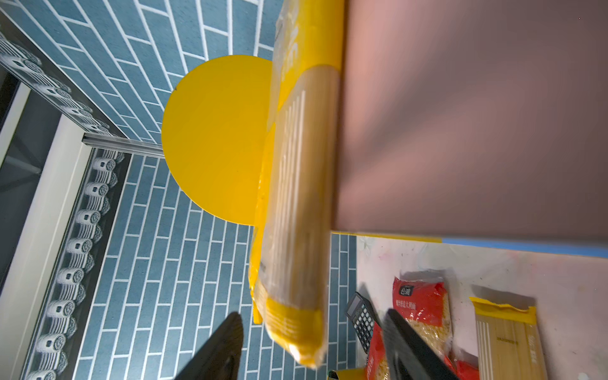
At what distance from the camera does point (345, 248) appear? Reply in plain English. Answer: Maybe 0.885 m.
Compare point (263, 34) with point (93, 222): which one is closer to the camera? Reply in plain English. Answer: Pretty sure it's point (263, 34).
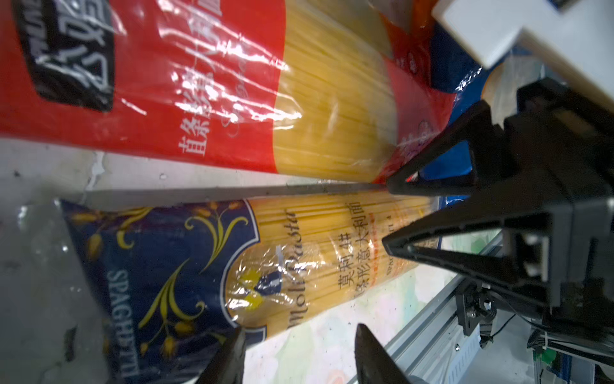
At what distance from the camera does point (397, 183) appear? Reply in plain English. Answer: Maybe 0.161 m.
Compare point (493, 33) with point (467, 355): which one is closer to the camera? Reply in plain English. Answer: Pretty sure it's point (493, 33).
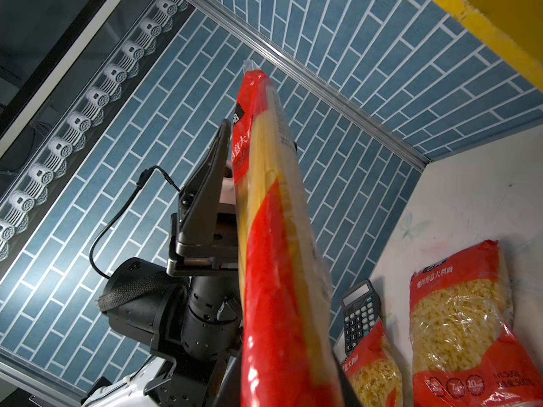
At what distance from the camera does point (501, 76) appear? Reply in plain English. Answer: Maybe 0.418 m.
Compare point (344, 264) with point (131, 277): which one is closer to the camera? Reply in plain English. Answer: Pretty sure it's point (131, 277).
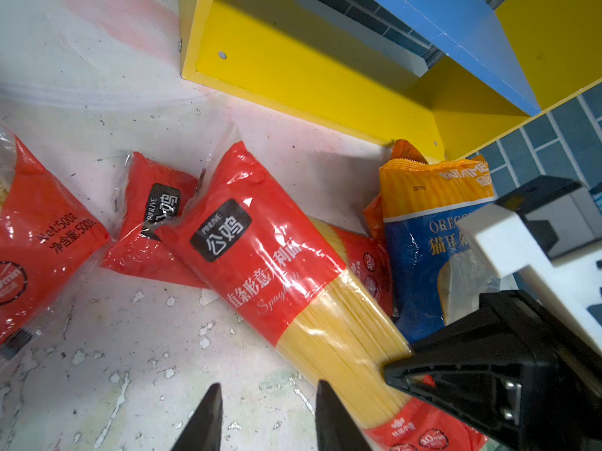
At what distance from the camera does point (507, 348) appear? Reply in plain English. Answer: Maybe 0.148 m.
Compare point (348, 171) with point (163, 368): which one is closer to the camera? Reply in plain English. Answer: Pretty sure it's point (163, 368).
